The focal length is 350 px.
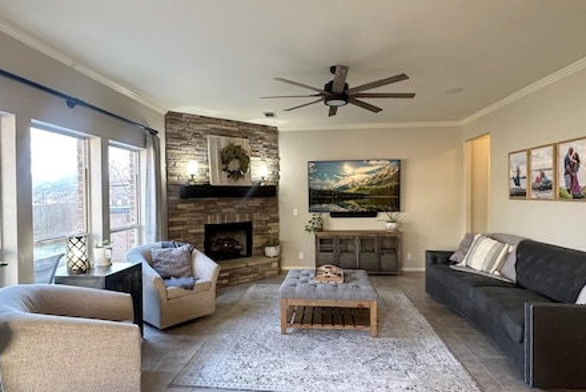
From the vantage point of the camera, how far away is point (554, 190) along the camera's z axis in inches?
151

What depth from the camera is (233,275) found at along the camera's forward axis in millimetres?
5594

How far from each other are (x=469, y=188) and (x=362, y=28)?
15.0 ft

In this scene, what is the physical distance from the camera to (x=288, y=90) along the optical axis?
4298 millimetres

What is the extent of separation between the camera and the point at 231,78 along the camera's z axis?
12.5 ft

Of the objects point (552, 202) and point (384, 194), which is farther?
point (384, 194)

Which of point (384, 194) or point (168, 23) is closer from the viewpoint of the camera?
point (168, 23)

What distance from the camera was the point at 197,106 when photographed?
5111 mm

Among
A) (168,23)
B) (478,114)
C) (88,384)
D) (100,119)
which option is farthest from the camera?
(478,114)

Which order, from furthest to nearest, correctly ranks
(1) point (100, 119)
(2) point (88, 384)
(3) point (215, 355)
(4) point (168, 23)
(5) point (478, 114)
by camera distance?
(5) point (478, 114)
(1) point (100, 119)
(3) point (215, 355)
(4) point (168, 23)
(2) point (88, 384)

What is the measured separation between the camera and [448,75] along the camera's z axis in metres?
3.79

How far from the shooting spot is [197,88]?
4246 millimetres

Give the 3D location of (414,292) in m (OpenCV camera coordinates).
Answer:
(1.78, 1.41, 5.09)

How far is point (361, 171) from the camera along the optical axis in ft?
21.2

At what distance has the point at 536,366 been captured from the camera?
255 centimetres

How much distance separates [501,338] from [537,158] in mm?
2311

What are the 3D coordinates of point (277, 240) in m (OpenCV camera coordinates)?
(-0.28, 0.82, 6.36)

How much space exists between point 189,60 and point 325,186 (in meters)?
3.77

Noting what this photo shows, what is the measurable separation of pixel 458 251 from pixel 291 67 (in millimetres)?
3407

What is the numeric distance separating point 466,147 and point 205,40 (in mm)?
5120

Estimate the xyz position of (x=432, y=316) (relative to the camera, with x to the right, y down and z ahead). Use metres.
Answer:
(1.63, 1.41, 4.09)

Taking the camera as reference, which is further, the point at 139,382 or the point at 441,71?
the point at 441,71

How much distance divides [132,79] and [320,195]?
12.4 ft
